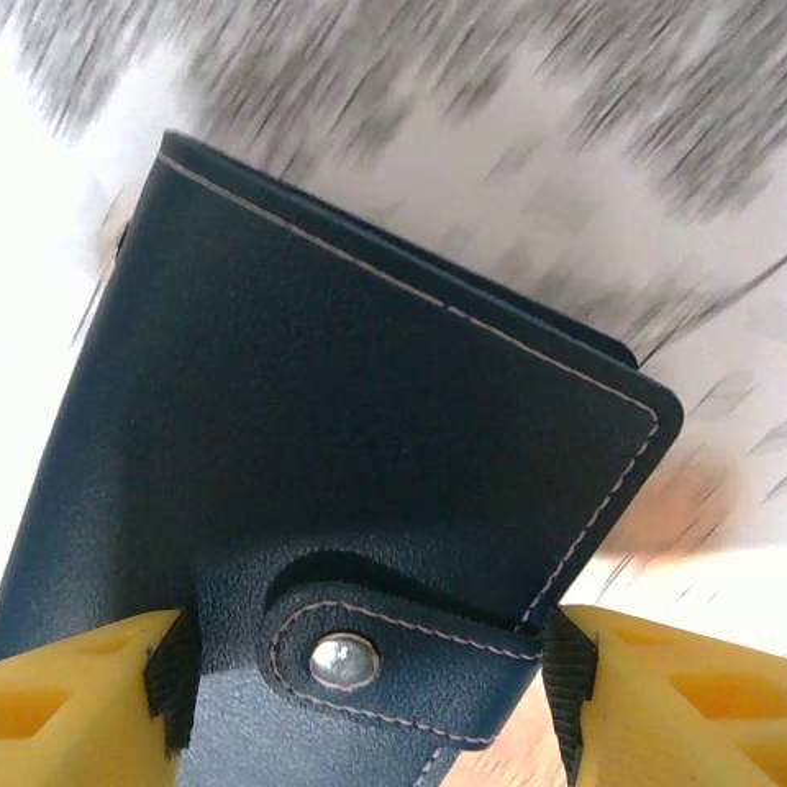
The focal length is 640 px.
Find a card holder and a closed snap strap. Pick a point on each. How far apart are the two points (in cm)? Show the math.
Card holder: at (359, 427), depth ≈ 8.2 cm
Closed snap strap: at (384, 648), depth ≈ 8.8 cm
Gap across the image ≈ 3.1 cm
Depth gap = 8.8 − 8.2 = 0.6 cm
Straight-line distance = √(gap across the image² + depth gap²) = √(3.1² + 0.6²) = 3.2 cm
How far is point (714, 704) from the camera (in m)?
0.072
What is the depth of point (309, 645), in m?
0.086
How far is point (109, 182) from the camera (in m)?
0.095
